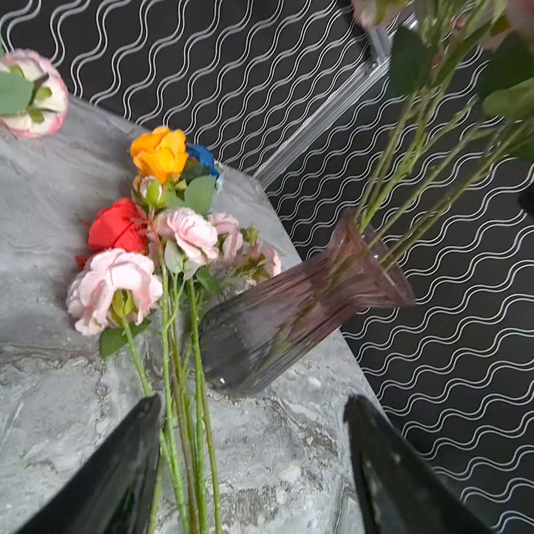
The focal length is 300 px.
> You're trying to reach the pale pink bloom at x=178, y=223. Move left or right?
left
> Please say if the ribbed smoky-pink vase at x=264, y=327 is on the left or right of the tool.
right
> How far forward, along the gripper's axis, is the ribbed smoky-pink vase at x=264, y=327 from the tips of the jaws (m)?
approximately 0.166 meters
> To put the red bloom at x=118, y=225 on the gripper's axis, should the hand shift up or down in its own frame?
down
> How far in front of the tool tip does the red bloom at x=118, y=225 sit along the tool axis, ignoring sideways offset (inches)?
approximately 8.1 inches
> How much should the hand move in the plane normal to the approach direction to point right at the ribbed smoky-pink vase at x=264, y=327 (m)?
0.011 meters to the right / 0.104 meters down
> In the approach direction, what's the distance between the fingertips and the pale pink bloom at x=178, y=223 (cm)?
approximately 20.3 centimeters
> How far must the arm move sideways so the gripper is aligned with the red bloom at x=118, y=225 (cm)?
12.8 centimeters to the left
